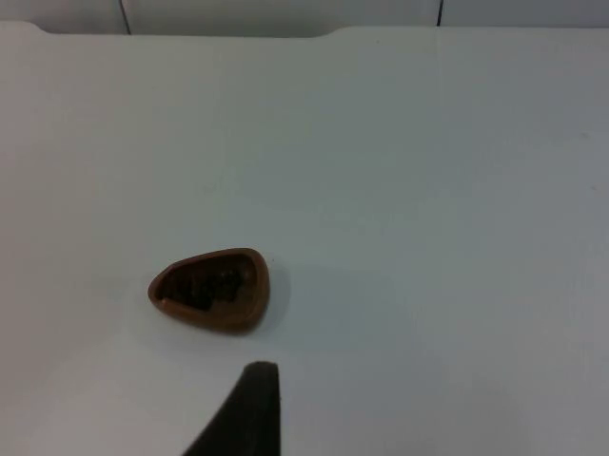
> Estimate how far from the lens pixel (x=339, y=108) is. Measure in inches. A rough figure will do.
Maybe 25 inches.
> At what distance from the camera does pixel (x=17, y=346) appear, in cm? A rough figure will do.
About 45 centimeters.
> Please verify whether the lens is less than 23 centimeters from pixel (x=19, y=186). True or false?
False
